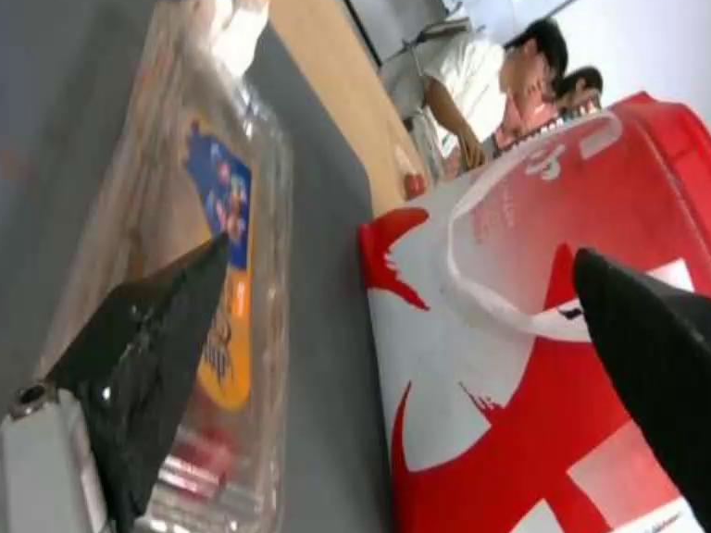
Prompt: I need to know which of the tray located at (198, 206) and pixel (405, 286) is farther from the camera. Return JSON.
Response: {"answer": "pixel (405, 286)"}

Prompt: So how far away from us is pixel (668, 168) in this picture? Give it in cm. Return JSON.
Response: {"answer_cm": 25.5}

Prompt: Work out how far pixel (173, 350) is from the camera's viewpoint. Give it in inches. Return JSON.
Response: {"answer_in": 3.8}

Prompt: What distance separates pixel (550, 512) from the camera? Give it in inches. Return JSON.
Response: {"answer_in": 10.9}

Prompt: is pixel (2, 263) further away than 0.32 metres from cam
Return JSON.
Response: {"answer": false}

